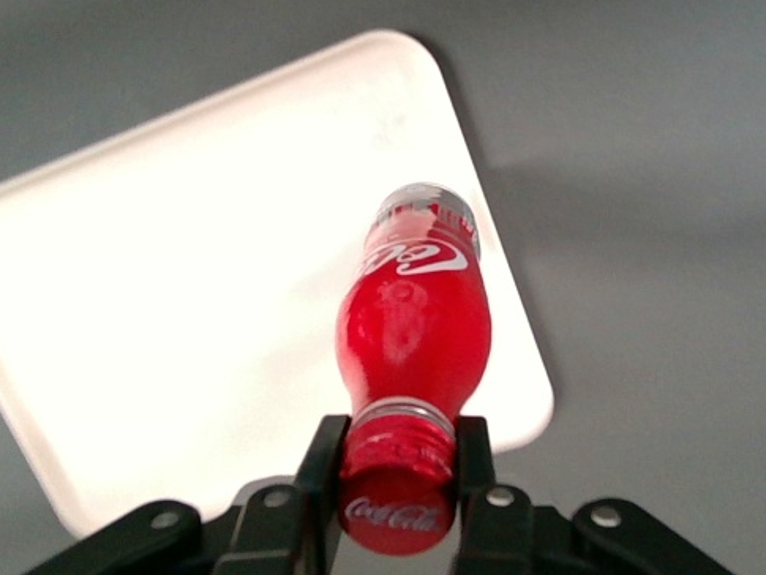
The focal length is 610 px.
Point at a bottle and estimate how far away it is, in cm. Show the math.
Location: (414, 313)
Edge pixels: (340, 368), (484, 368)
Size in the image = 484 - 340 = 144 px
True size ~ 4.0 cm
Depth = focal length * true size / size in the image = 610 * 4.0 / 144 = 16.9 cm
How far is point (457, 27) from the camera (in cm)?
33.9
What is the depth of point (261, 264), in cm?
38.1
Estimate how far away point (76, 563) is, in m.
0.091
